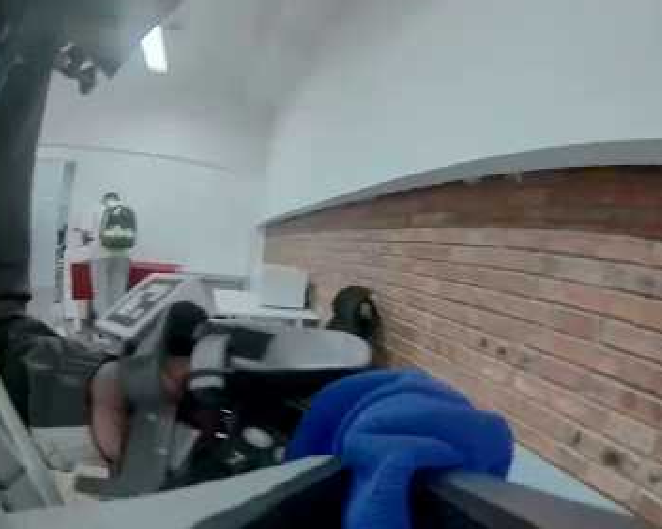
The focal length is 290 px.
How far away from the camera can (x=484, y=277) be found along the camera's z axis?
29.40 inches

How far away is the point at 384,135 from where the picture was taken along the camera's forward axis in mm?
1117

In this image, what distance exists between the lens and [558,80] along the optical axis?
0.468 m

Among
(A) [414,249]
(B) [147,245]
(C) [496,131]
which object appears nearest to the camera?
(C) [496,131]

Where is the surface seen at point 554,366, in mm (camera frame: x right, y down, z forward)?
(505, 218, 505)

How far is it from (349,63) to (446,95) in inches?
42.77

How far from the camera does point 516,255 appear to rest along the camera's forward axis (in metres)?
0.661

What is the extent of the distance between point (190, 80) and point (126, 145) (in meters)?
1.154

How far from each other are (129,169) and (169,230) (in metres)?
0.962

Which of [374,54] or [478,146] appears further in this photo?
[374,54]

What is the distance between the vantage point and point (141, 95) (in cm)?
333.9

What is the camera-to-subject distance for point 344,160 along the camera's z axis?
4.731 ft

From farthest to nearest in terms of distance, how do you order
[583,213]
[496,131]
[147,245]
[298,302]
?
[147,245]
[298,302]
[496,131]
[583,213]

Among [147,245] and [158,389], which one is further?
[147,245]

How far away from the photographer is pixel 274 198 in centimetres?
291.1

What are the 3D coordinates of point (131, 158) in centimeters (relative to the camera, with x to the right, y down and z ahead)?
(-254.8, -141.8, 338.5)

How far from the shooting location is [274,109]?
385.0 centimetres

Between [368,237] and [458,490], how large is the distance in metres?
1.348

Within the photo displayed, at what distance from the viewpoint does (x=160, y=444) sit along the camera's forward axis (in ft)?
0.434

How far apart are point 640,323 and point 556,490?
0.384m

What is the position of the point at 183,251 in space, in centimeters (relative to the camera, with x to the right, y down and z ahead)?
(-189.0, -20.8, 359.3)

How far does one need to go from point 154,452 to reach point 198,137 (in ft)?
13.940

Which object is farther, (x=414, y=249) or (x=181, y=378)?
(x=414, y=249)
